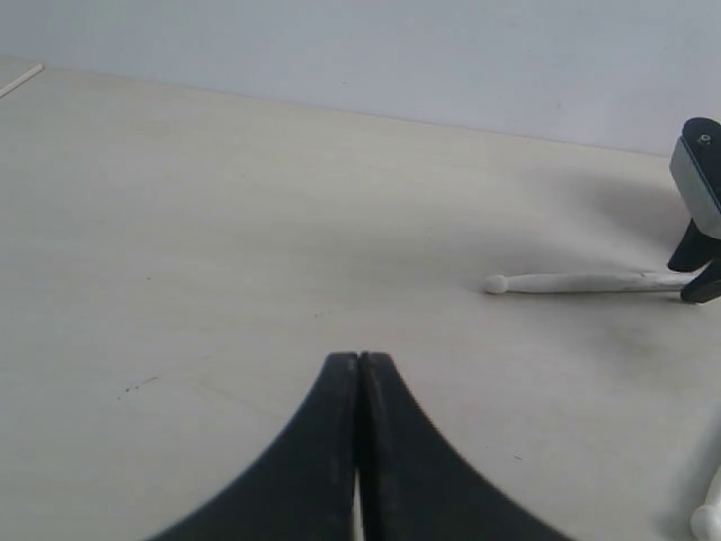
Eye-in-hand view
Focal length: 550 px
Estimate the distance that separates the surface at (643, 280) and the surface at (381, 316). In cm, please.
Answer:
23.9
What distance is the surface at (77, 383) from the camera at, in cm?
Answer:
31.1
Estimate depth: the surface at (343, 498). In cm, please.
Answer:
6.7
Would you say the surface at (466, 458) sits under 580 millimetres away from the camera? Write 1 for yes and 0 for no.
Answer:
1
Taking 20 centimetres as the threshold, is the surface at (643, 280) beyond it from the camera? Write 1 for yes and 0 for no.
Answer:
1
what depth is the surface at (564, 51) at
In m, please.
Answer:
0.616
